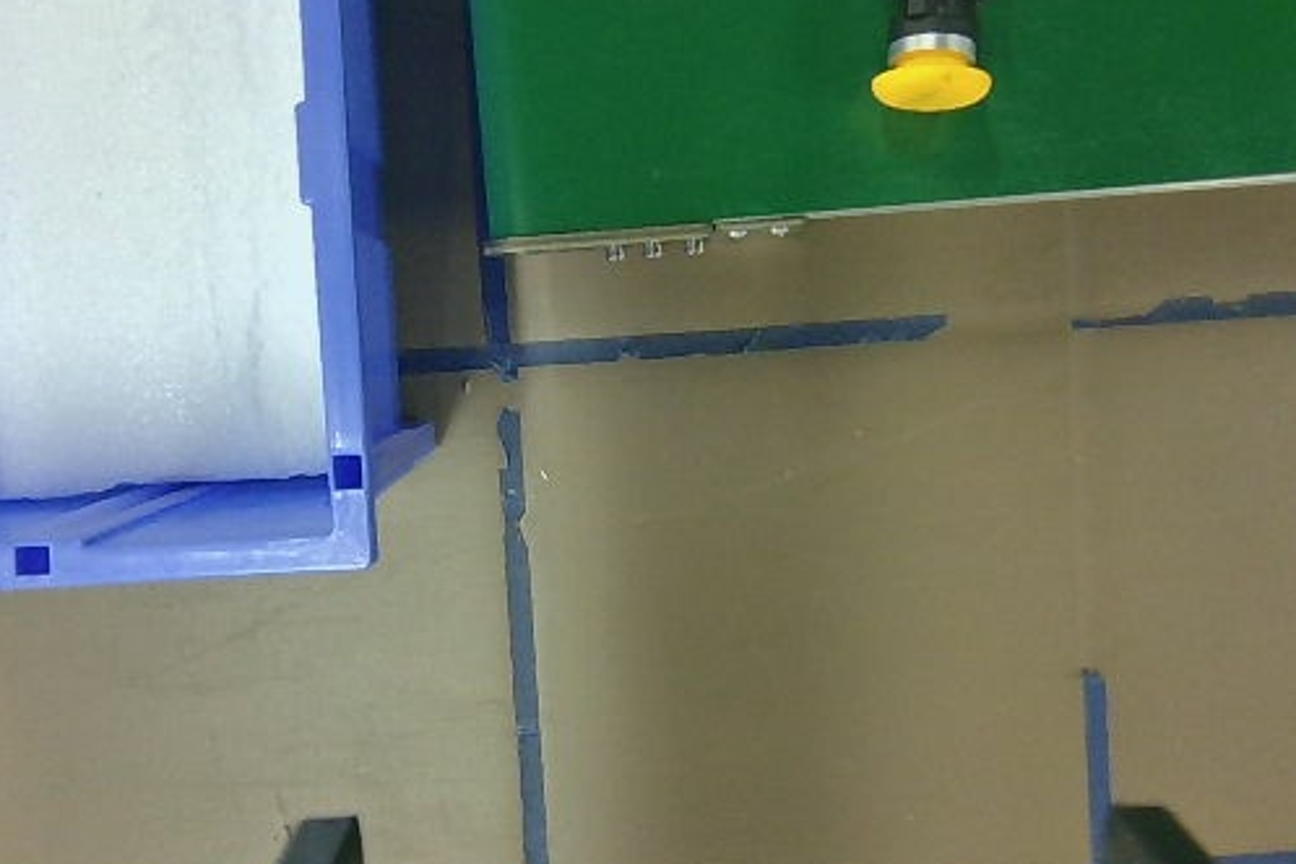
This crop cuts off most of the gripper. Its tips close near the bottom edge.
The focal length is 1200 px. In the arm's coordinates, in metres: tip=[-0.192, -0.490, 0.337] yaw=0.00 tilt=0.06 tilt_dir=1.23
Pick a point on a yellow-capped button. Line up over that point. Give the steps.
Yellow-capped button: pixel (938, 79)
Where the gripper would land: (643, 507)
Offset right in the picture: about 0.099 m
Offset up in the picture: about 0.155 m
Picture right, in the arm's axes = (cos(yaw), sin(yaw)) = (cos(0.00), sin(0.00)) = (1.000, 0.000)
Picture up, in the arm's axes = (-sin(yaw), cos(yaw)) = (0.000, 1.000)
Move = offset right * picture right + offset up * picture up = 0.099 * (1.000, 0.000) + 0.155 * (0.000, 1.000) = (0.099, 0.155) m
Target = tip + move = (-0.192, -0.490) + (0.099, 0.155) = (-0.093, -0.335) m
Length of the move = sqrt(0.099^2 + 0.155^2) = 0.184 m
Lined up to begin with (within 0.02 m)? 0.184 >= 0.02, so no
